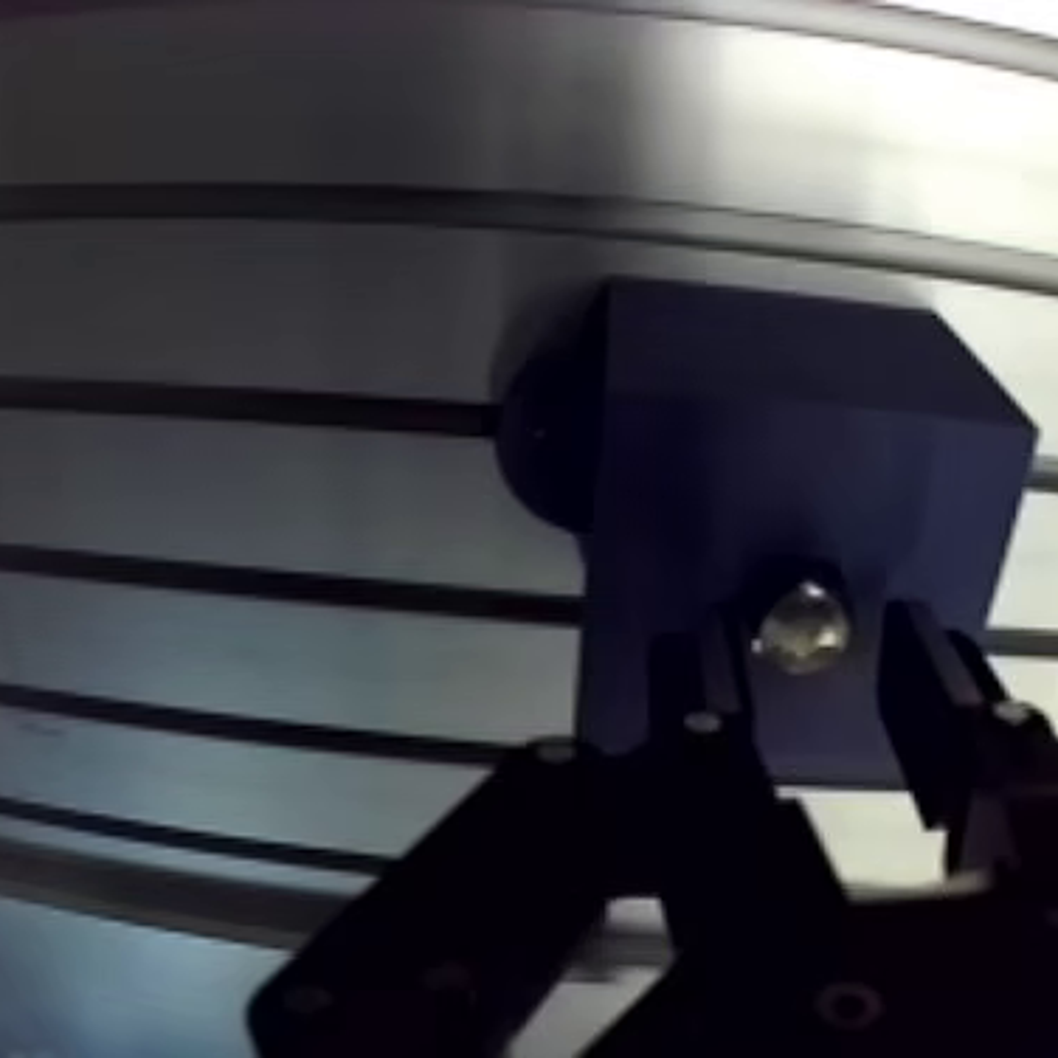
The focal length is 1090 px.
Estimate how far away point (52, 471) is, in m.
0.255
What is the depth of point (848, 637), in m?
0.183
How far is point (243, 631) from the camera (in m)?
0.278
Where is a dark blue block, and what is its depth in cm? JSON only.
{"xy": [814, 434], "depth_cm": 17.3}
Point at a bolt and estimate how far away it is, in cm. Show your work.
Location: (803, 637)
Edges: (774, 662), (836, 601)
Size in the image = sqrt((836 - 774)**2 + (662 - 601)**2) = 87 px
Physical size ~ 1.5 cm
Distance from the camera = focal length * physical size / size in the image = 1090 * 1.5 / 87 = 18.8 cm
